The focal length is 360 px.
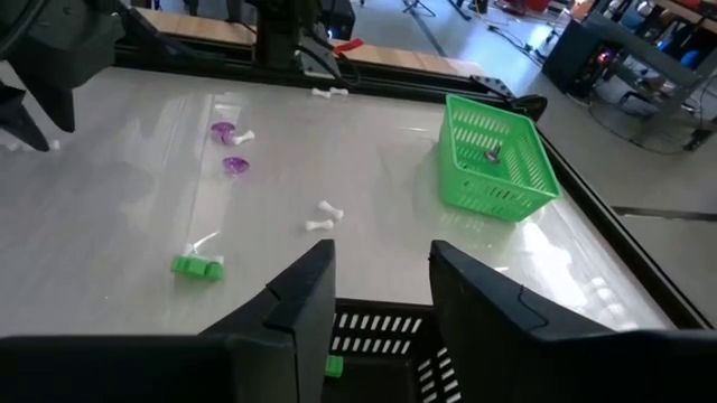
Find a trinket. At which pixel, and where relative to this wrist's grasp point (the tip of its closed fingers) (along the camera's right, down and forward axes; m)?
(491, 156), offset (0.163, -0.073, 0.360)

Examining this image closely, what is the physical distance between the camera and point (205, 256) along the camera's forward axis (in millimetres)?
275

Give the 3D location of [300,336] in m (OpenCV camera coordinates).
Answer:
(-0.009, 0.023, 0.061)

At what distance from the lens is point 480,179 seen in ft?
1.145

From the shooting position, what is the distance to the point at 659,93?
2737 millimetres

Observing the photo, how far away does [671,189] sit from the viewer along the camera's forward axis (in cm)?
235.8

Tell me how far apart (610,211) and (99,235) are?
51.5 cm

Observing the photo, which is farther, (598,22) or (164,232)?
(598,22)

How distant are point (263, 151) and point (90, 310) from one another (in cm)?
20.4

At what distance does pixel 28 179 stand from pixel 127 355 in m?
0.348

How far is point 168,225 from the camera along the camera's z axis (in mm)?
287

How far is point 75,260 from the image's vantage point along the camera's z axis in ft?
0.818

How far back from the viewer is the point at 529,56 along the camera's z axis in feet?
11.508

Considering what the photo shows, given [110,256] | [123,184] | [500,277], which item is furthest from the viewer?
[123,184]

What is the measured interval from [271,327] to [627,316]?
39.6 cm

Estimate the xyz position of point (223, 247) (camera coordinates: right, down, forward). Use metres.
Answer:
(-0.104, 0.039, 0.285)

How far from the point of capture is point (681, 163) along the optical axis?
267.9 centimetres

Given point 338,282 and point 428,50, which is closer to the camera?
point 338,282
